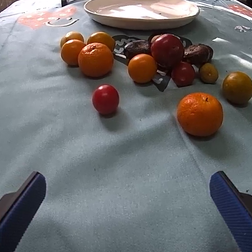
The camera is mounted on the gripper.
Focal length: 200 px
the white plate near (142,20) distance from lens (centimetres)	31.0
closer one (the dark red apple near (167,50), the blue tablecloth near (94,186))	blue tablecloth
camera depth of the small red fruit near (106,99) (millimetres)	195
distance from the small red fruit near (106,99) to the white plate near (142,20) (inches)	7.4
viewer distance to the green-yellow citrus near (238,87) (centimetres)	19.8
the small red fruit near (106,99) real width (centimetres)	2.7
